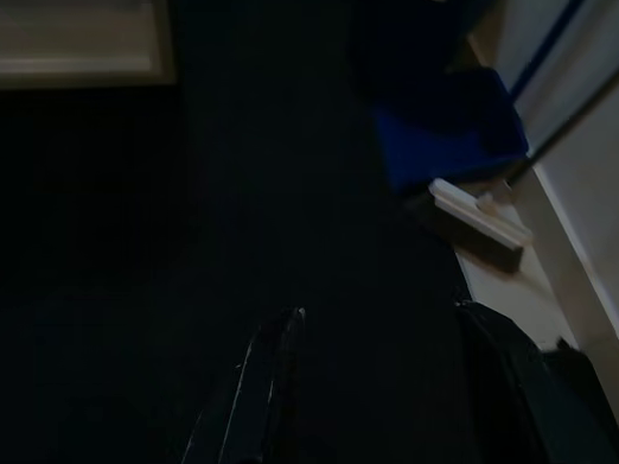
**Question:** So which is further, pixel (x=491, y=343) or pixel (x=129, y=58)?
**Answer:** pixel (x=129, y=58)

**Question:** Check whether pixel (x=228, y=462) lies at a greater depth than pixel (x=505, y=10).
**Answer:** nope

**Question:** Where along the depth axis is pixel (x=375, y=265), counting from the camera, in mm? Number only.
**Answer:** 927

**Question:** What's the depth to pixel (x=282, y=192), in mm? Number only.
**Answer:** 974

